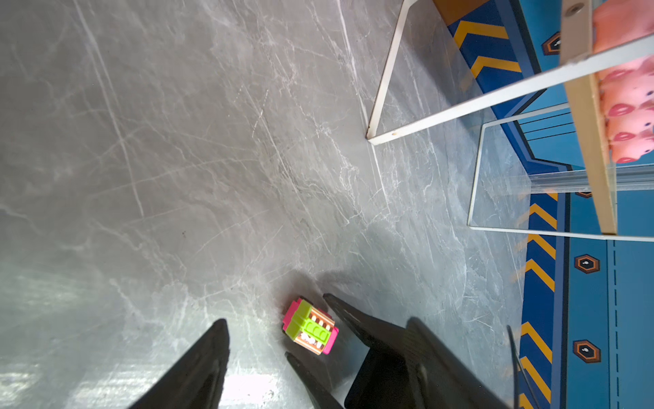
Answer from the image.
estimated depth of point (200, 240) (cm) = 15.6
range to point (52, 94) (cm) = 11.7
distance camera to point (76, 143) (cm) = 12.2
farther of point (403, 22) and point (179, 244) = point (403, 22)
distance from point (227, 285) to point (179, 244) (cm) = 4.2
